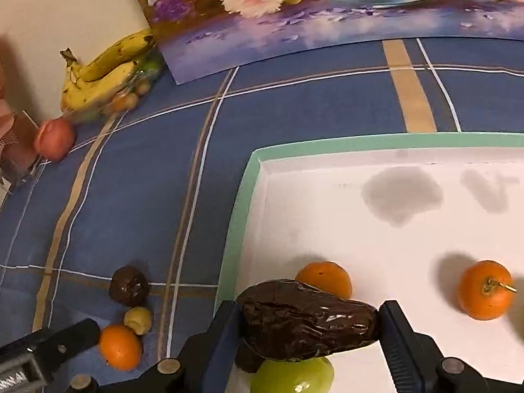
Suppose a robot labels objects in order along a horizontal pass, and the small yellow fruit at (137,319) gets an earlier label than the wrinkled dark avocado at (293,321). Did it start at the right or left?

left

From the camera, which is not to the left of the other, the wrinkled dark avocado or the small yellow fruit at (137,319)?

the wrinkled dark avocado

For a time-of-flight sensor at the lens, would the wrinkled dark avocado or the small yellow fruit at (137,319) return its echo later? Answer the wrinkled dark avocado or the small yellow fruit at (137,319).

the small yellow fruit

